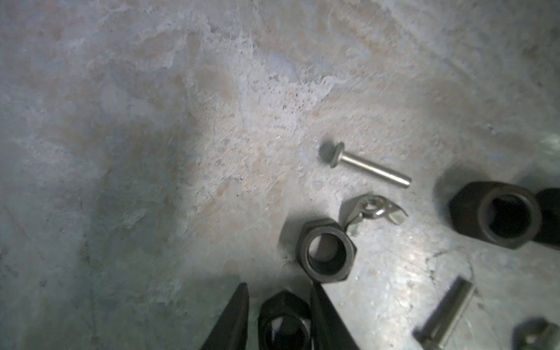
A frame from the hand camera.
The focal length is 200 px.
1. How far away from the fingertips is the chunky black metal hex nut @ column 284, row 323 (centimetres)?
1.4 centimetres away.
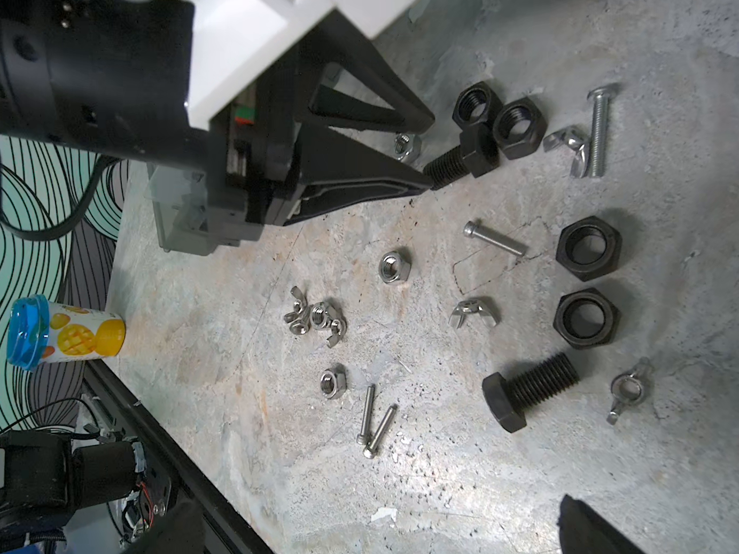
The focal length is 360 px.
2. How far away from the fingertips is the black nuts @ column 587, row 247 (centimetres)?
15.0 centimetres away.
